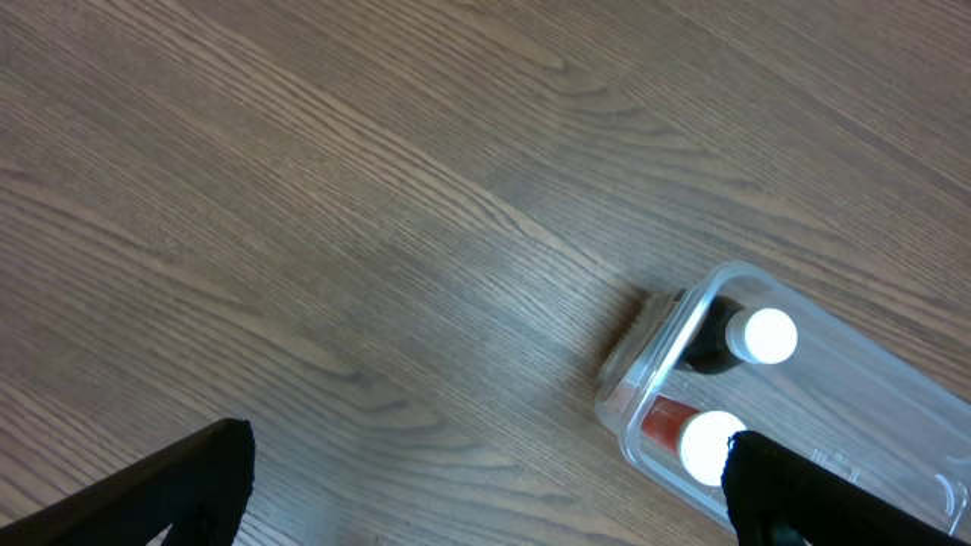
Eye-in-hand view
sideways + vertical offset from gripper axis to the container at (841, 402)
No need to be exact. Go 28 centimeters right and 19 centimeters down.
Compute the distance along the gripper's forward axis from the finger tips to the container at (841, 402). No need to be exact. 23 centimeters along the approach axis.
